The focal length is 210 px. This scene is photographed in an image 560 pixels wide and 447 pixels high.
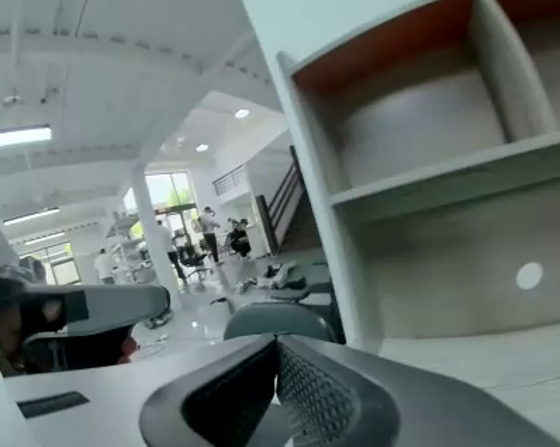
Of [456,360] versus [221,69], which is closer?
[456,360]

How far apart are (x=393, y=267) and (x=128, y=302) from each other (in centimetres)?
42.6

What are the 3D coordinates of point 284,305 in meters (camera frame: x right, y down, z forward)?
(0.015, 0.248, 0.614)

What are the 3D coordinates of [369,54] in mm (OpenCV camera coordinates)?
(148, -282, 284)

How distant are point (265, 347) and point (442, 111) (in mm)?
428

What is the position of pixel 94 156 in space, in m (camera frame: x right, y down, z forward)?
(-2.725, -1.000, 2.475)

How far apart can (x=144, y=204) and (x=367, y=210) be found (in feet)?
12.100

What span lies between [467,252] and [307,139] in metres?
0.343

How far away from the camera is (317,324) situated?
20.94 inches

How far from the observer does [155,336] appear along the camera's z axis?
2.425 metres

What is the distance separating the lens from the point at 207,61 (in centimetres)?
196.1

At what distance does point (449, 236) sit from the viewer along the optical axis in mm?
321

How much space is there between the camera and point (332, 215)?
307mm

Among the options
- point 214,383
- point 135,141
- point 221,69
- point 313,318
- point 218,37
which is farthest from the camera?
point 135,141

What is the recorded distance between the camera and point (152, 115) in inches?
95.43

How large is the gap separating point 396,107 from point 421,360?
46.8 centimetres

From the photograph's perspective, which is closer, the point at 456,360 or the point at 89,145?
the point at 456,360

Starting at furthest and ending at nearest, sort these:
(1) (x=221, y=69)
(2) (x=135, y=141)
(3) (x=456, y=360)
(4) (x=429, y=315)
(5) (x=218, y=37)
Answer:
(2) (x=135, y=141) → (1) (x=221, y=69) → (5) (x=218, y=37) → (4) (x=429, y=315) → (3) (x=456, y=360)

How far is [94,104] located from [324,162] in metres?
2.851

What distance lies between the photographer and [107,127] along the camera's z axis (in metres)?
2.205

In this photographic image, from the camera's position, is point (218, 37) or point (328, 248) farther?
point (218, 37)

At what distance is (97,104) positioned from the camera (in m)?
1.764

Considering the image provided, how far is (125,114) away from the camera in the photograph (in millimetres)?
2165
